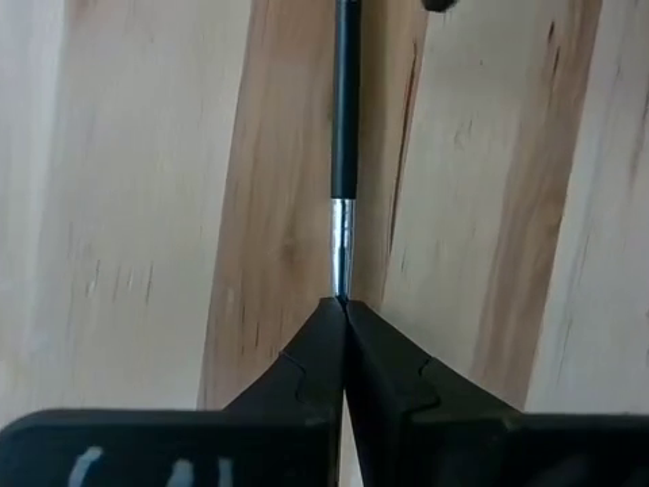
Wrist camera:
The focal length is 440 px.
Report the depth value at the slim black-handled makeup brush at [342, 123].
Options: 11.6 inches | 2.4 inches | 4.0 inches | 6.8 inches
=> 4.0 inches
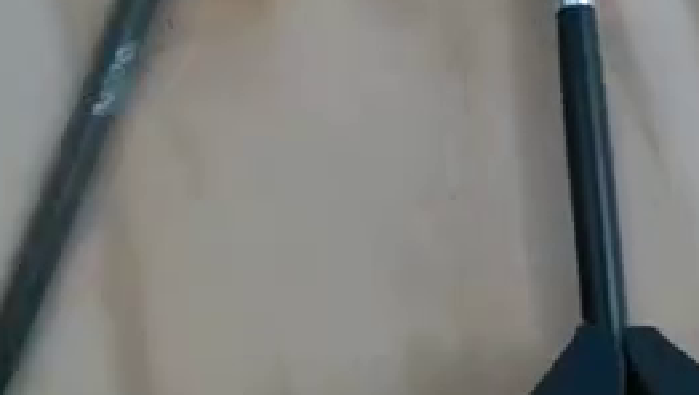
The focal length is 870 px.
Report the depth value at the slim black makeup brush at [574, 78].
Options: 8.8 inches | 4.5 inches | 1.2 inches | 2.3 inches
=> 4.5 inches
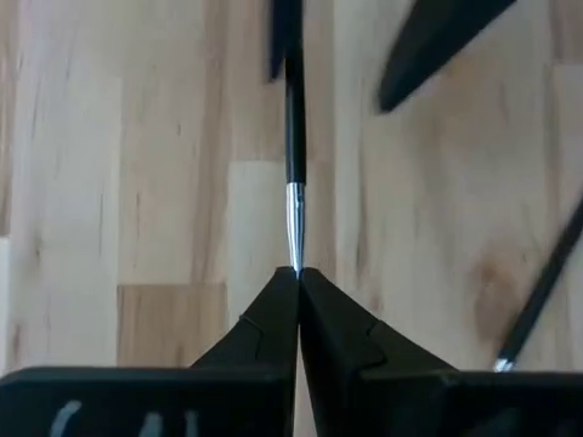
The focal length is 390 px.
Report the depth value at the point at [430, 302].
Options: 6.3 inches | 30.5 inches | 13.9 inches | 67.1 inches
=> 6.3 inches
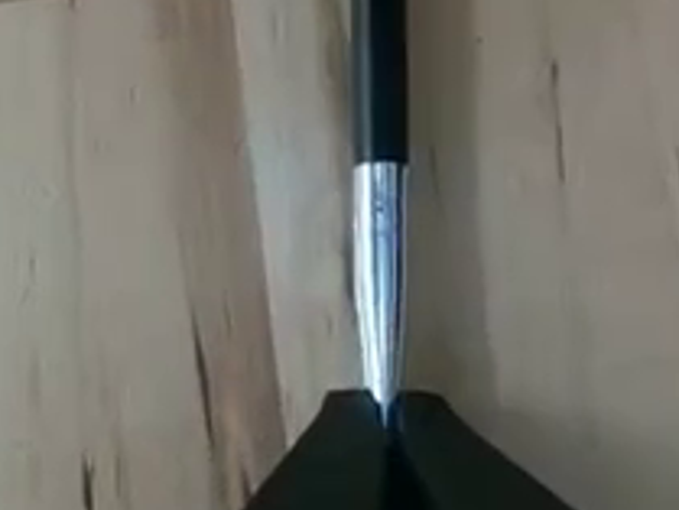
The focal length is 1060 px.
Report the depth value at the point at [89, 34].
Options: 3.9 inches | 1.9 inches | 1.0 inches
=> 3.9 inches
